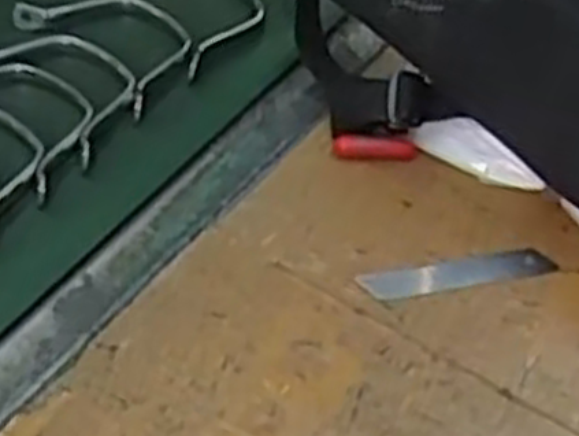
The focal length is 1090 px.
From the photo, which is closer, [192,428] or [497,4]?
[192,428]

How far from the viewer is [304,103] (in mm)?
659

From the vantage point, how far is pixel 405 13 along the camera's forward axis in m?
0.62

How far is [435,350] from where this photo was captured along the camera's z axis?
545 mm

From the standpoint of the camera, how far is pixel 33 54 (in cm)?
68.4

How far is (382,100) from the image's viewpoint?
625 millimetres

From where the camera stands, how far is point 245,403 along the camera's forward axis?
52.0 cm

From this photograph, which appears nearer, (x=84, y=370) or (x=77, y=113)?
(x=84, y=370)

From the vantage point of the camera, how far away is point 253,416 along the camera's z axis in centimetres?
51.6

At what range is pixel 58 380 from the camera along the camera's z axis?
0.53m

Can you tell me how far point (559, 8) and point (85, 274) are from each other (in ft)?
0.91

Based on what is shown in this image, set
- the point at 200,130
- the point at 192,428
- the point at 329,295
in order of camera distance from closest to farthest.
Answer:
the point at 192,428 → the point at 329,295 → the point at 200,130

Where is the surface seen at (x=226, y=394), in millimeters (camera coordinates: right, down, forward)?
(-30, 84, 523)

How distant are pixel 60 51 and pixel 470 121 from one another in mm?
261

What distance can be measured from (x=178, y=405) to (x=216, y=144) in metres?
0.18

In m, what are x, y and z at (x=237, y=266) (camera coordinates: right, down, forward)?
(-0.027, 0.026, 0.573)

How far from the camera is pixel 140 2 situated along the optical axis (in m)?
0.71

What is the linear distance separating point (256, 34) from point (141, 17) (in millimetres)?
77

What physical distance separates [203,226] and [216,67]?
0.13 m

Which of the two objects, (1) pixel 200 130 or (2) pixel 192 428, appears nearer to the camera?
(2) pixel 192 428

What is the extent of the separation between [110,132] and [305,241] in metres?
0.14

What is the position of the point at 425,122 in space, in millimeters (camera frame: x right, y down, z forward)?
(77, -54, 621)

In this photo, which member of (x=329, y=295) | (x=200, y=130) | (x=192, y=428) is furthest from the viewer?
(x=200, y=130)
